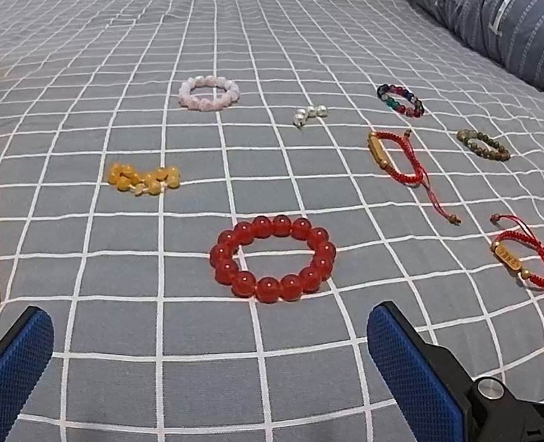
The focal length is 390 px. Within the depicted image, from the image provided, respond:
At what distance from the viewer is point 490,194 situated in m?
0.325

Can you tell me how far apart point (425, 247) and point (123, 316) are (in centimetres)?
20.4

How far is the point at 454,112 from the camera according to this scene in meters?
0.434

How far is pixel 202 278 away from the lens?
22.2cm

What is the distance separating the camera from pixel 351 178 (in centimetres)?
31.2

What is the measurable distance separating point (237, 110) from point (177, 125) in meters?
0.064

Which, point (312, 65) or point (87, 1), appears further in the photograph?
point (87, 1)

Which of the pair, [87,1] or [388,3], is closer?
[87,1]

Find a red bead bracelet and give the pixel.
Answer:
[273,257]

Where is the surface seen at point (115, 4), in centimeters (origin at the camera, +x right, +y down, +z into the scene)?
(-33.2, -48.3, 71.8)

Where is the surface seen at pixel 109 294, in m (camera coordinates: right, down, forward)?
(-0.091, 0.043, 0.204)

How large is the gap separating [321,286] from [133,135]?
210mm

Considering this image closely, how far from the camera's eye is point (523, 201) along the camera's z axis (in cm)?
32.3

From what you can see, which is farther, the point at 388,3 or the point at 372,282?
the point at 388,3

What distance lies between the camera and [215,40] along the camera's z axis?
0.556 metres

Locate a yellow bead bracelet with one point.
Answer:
(145, 181)

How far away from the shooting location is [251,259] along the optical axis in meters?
0.241

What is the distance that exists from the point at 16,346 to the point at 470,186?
35.8cm

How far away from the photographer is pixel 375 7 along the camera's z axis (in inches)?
34.24
